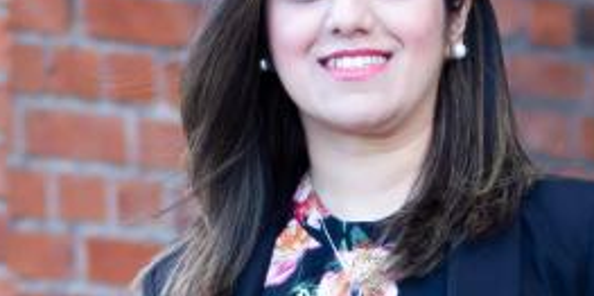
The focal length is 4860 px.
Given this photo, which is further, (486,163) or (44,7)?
(44,7)

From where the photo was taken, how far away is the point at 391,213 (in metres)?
5.72

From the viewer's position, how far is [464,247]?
18.3 ft

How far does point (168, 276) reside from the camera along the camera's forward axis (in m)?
6.01

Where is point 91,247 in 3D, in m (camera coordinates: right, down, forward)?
(-0.37, 0.18, 8.72)

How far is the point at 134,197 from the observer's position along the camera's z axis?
28.9 feet

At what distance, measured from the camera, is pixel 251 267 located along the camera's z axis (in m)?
5.85

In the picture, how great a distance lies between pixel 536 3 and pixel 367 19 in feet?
14.1

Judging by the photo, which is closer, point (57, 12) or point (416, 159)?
point (416, 159)

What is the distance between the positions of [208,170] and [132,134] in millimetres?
2751

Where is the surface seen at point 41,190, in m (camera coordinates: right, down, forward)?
(-0.45, 0.08, 8.64)

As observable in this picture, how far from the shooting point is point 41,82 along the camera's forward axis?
867 centimetres

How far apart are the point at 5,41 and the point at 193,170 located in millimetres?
2394

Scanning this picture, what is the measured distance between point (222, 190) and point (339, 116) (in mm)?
450

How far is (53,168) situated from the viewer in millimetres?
8671

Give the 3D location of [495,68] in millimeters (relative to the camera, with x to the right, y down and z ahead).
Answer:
(241, -96, 5886)

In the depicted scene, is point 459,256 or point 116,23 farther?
point 116,23

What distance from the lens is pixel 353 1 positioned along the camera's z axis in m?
5.56

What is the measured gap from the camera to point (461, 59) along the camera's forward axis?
5.87 meters

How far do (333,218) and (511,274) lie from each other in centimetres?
39

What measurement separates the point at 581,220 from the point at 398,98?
25cm
